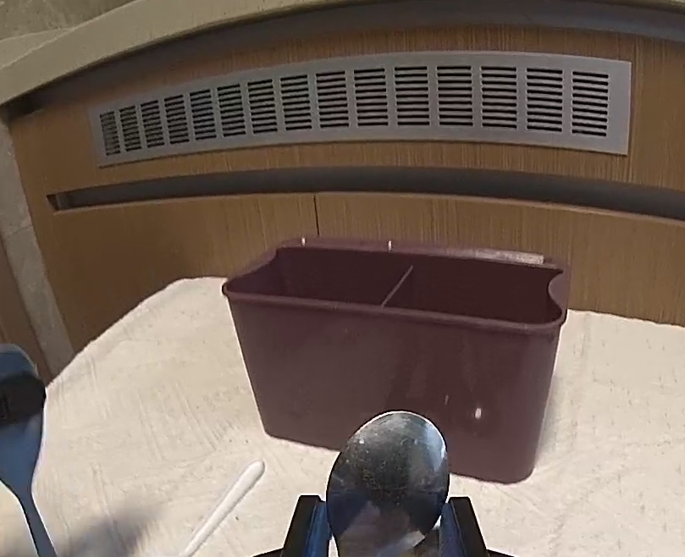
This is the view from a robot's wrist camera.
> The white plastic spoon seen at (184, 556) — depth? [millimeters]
243 millimeters
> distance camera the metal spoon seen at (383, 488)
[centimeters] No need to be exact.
12 centimeters
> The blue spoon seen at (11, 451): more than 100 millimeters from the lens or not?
yep
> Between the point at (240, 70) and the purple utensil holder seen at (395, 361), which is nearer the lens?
the purple utensil holder seen at (395, 361)
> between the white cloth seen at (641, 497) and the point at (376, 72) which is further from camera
the point at (376, 72)
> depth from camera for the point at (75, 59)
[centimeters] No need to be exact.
53 centimeters
